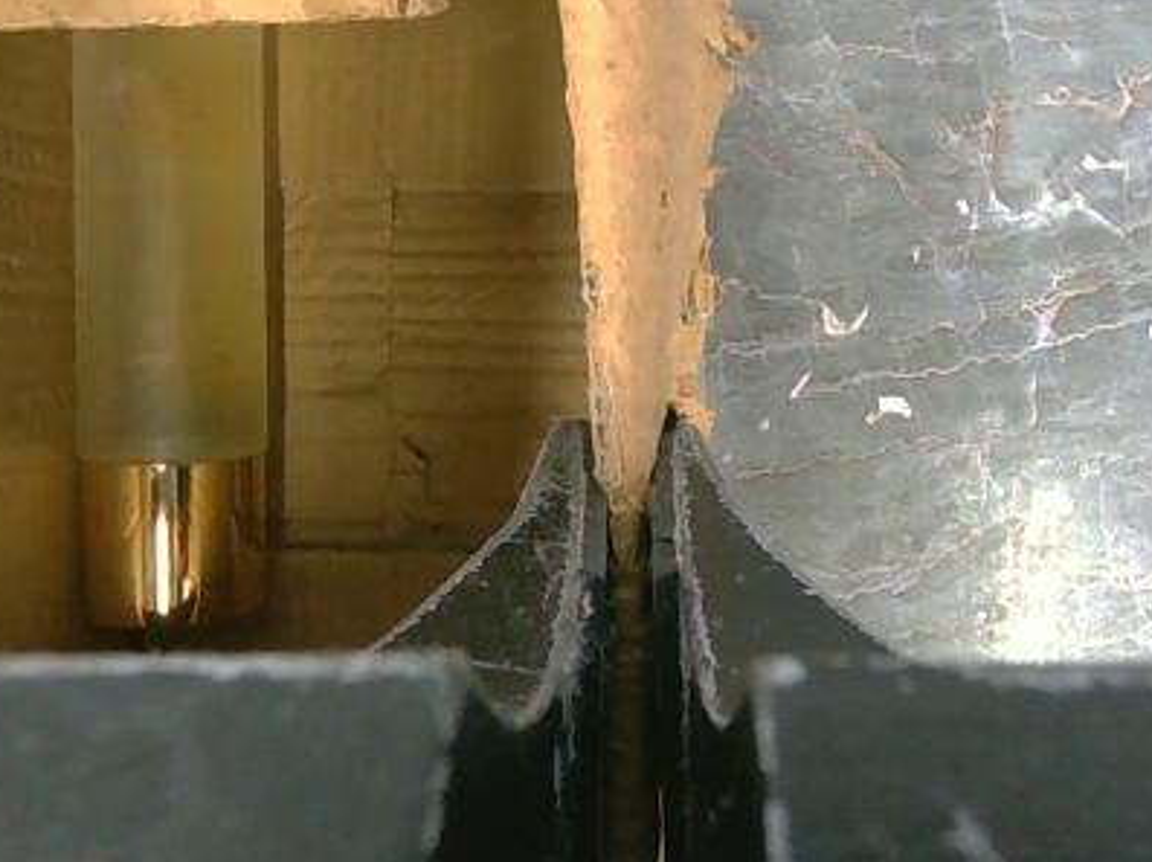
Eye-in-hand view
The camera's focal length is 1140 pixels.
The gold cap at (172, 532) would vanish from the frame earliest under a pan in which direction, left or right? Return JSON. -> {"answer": "right"}
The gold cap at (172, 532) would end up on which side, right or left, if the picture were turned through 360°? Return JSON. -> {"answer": "left"}
